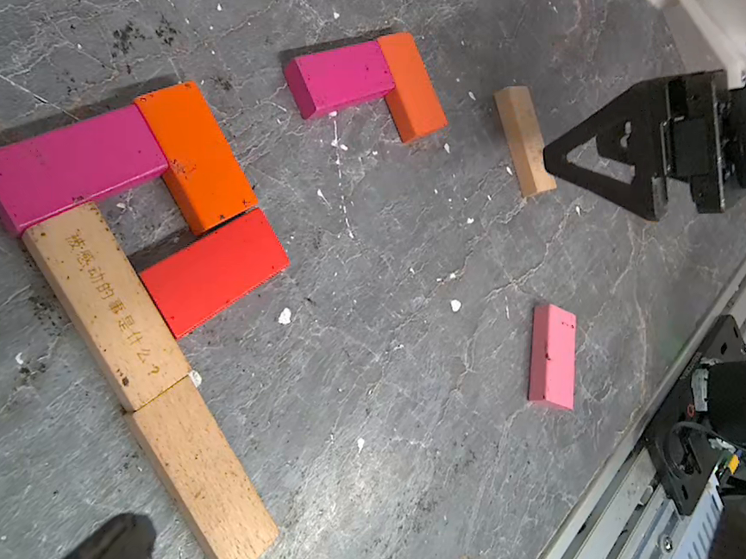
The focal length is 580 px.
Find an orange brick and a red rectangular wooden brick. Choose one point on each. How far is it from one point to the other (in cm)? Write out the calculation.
Orange brick: pixel (204, 174), depth ≈ 25.1 cm
Red rectangular wooden brick: pixel (233, 257), depth ≈ 25.1 cm
Gap in the image plane ≈ 3.6 cm
Depth gap = 25.1 - 25.1 = 0.0 cm
Distance = √(gap in the image plane² + depth gap²) = √(3.6² + 0.0²) = 3.6 cm
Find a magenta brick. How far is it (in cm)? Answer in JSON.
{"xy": [101, 156], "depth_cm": 22.6}
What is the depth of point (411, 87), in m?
0.346
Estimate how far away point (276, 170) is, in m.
0.291
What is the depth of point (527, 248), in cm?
40.3
